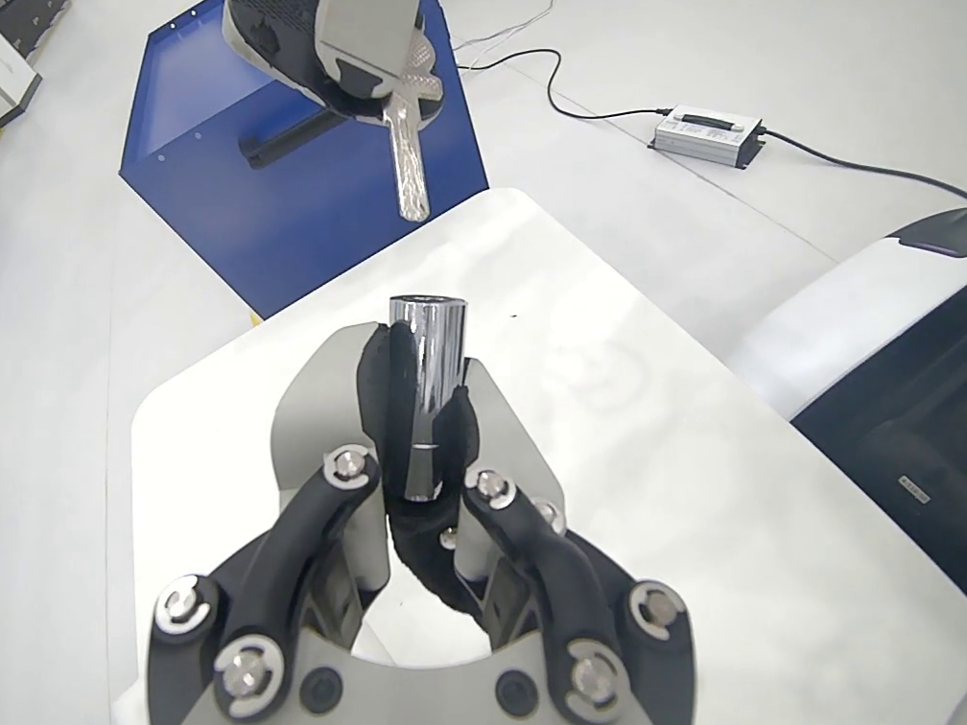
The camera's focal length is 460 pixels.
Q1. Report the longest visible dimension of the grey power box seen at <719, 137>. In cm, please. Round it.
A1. End to end, the grey power box seen at <719, 137> spans about 29 cm.

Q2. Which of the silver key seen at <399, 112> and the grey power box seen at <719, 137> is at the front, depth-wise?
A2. From the camera's viewpoint, the closer of the silver key seen at <399, 112> and the grey power box seen at <719, 137> is the silver key.

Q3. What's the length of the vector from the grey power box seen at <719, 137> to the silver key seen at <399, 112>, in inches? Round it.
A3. The straight-line distance between the grey power box seen at <719, 137> and the silver key seen at <399, 112> is 60 in.

